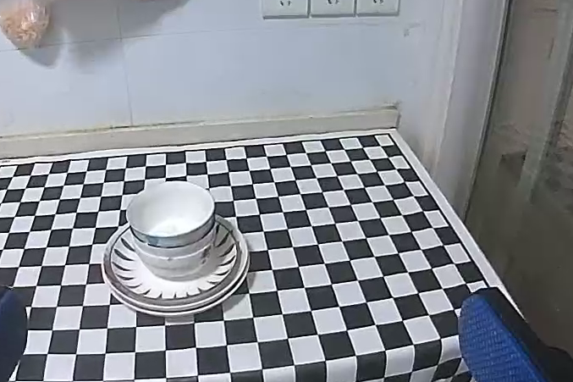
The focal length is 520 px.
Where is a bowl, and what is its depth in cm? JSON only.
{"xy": [171, 217], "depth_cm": 67.1}
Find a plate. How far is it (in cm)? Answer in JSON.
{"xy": [148, 293], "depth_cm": 65.8}
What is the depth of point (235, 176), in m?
0.945
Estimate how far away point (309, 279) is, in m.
0.714
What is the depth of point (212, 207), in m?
0.665
